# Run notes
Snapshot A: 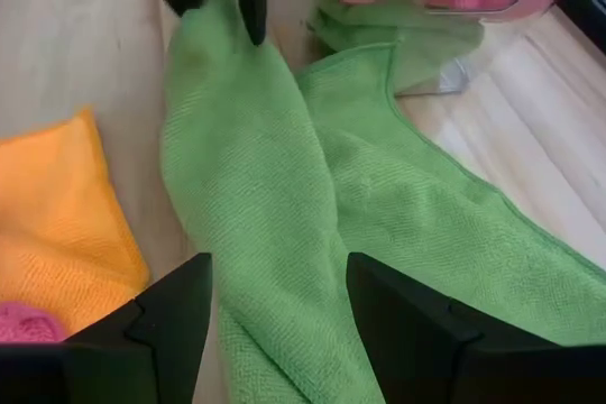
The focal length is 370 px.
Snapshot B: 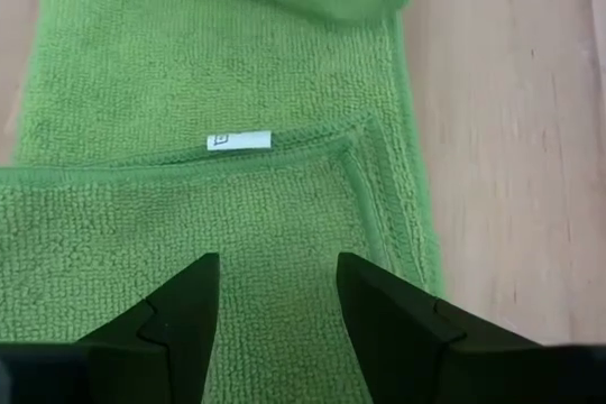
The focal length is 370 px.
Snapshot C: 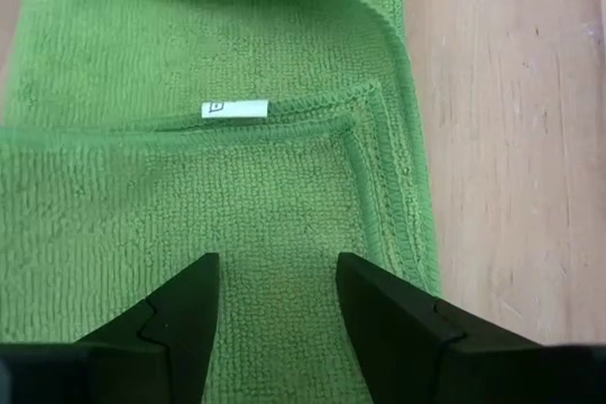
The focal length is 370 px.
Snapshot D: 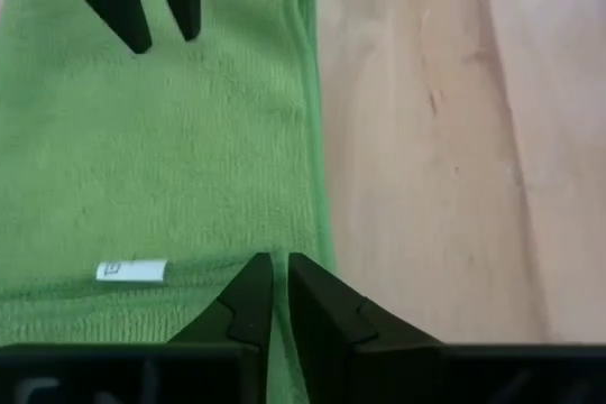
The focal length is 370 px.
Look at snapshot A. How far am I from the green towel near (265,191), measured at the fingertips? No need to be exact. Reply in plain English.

Straight-line range from the fingertips to the green towel near (265,191): 0.07 meters.

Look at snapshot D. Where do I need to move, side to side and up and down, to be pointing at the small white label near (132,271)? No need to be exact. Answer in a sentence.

In its own frame, the gripper should go toward the small white label near (132,271) by 0.05 meters left and 0.01 meters down.

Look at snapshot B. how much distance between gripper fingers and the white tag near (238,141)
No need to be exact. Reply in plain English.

Straight-line range from the fingertips to the white tag near (238,141): 0.05 meters.

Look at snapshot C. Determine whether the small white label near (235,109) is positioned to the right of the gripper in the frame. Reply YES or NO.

NO

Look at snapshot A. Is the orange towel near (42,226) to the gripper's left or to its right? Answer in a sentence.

Measured against the claw, the orange towel near (42,226) lies left.

